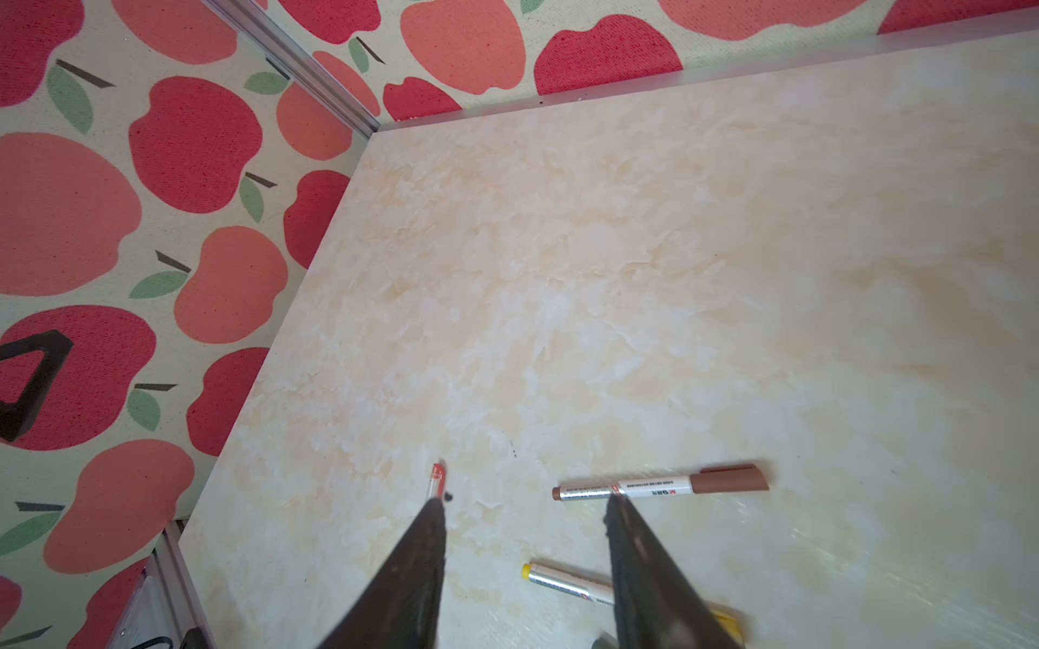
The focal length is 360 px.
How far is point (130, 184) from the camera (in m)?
0.499
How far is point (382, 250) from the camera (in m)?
0.532
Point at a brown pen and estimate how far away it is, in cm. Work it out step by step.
Location: (727, 478)
Opposite edges: (554, 488), (764, 477)
Size in the image = √((764 − 554)² + (488 − 477)²) = 210 px
Physical size ≈ 13.9 cm
Distance from the camera = focal length × physical size / size in the image = 360 × 13.9 / 210 = 23.8 cm
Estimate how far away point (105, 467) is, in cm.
52.9
